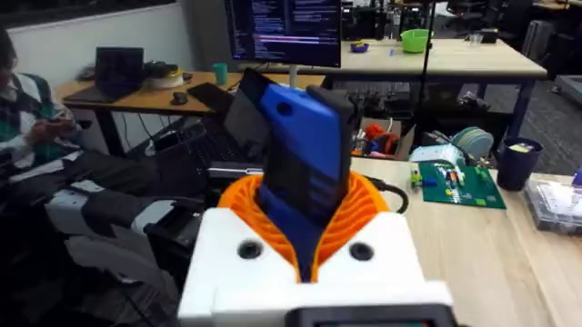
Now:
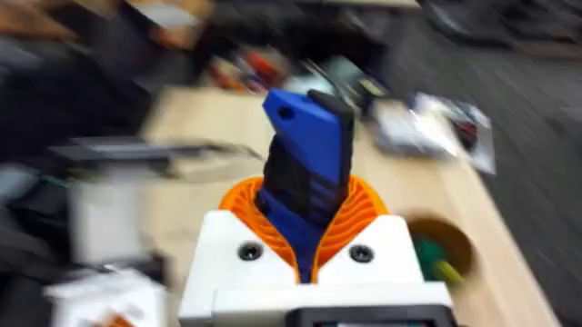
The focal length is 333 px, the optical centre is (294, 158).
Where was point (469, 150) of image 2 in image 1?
out of view
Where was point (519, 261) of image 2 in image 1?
out of view
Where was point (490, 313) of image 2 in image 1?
out of view
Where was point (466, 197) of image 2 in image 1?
out of view
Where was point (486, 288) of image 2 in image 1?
out of view
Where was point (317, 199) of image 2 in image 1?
moved
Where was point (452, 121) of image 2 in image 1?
out of view
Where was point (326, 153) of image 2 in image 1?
moved
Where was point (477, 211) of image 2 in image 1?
out of view
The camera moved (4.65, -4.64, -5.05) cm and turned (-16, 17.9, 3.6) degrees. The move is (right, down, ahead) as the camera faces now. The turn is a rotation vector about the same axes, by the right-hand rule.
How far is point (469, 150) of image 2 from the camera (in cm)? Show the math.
Match in image 1: out of view, so can't triangulate
Depth by eye: about 83.4 cm
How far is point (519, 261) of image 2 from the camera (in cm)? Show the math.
Match in image 1: out of view, so can't triangulate
Depth by eye: about 62.0 cm
